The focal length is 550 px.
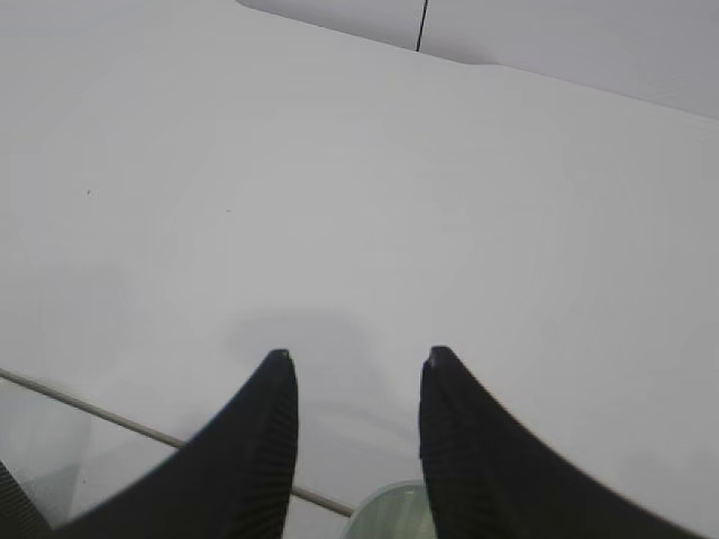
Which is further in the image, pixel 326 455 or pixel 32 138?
pixel 32 138

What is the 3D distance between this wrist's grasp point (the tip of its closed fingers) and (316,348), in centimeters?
27.4

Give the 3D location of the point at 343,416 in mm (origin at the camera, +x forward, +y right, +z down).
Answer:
(355, -12, 108)

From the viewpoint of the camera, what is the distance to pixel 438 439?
0.330 feet

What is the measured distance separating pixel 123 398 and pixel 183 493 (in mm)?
316

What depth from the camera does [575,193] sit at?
0.547 m

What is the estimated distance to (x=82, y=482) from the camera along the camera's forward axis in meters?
0.311

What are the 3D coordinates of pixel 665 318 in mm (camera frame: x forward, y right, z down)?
(442, 241, 56)

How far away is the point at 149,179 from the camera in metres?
0.499

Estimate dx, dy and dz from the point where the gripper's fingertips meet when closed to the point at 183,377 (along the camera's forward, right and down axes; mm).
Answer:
(242, -115, 60)

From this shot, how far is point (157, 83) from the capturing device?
0.611 m

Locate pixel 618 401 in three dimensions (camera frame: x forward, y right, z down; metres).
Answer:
(0.383, 0.177, 0.106)

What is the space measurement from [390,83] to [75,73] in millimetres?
352

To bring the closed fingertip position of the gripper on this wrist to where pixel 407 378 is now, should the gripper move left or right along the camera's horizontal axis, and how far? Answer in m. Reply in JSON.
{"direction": "right", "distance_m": 0.032}

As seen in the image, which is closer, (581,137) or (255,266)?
(255,266)

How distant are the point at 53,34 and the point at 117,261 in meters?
0.398

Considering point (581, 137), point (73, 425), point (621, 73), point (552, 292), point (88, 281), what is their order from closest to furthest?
point (73, 425) < point (88, 281) < point (552, 292) < point (581, 137) < point (621, 73)

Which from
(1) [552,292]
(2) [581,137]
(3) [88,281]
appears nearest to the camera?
(3) [88,281]

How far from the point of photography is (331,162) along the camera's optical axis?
1.782ft

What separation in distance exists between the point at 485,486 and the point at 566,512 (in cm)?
1.0

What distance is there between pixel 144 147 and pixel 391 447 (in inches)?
14.39

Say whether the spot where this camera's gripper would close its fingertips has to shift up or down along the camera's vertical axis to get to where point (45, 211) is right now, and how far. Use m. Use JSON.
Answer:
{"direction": "up", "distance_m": 0.055}

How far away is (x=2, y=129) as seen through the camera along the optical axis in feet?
1.729

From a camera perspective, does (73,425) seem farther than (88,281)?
No

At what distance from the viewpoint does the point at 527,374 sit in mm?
392

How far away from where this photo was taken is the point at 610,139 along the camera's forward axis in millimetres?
620

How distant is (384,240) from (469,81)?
313mm
